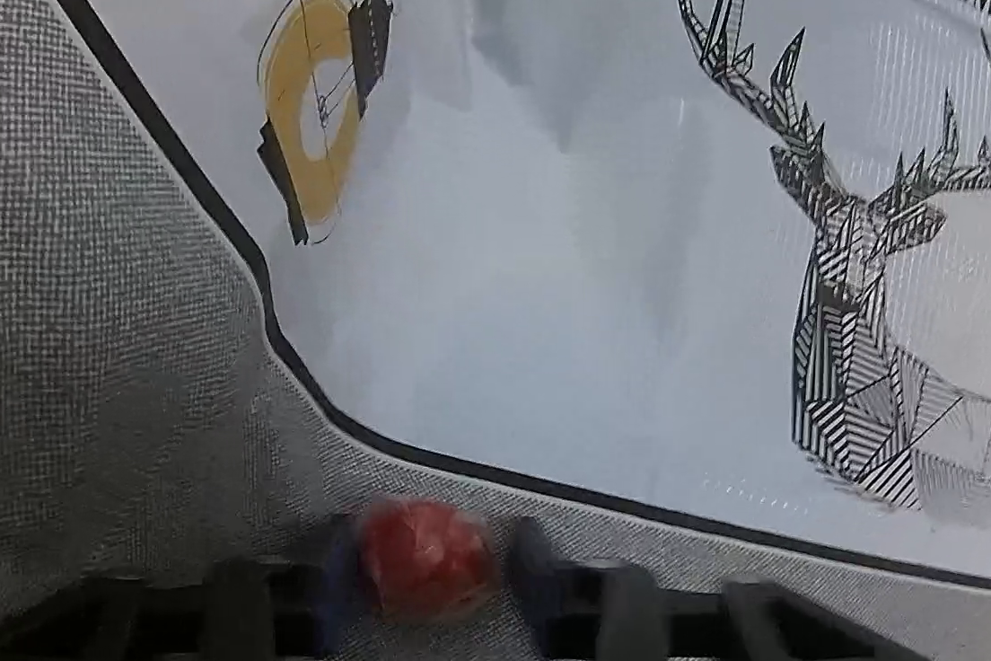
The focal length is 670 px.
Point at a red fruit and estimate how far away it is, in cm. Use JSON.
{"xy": [430, 566], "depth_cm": 14.8}
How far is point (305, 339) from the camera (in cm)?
17.3
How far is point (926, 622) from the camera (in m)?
0.166
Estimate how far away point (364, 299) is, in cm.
19.5
